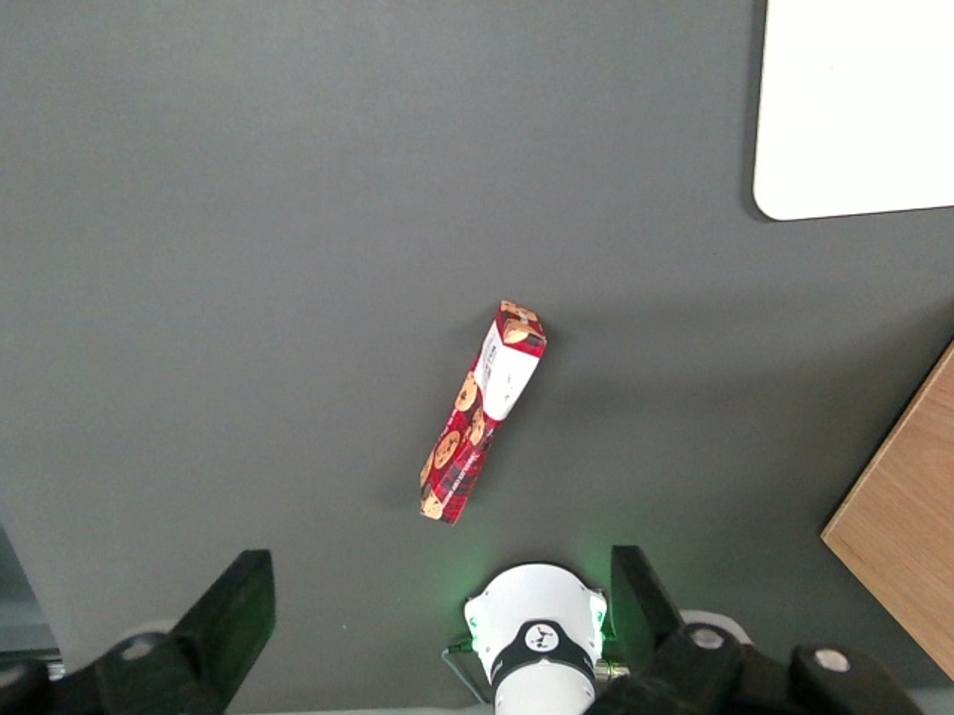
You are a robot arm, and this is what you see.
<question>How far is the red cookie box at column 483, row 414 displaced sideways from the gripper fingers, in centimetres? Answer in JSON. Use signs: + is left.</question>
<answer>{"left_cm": -1.7}</answer>
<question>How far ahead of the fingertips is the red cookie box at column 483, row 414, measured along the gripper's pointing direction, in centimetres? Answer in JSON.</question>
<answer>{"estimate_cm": 40.4}</answer>
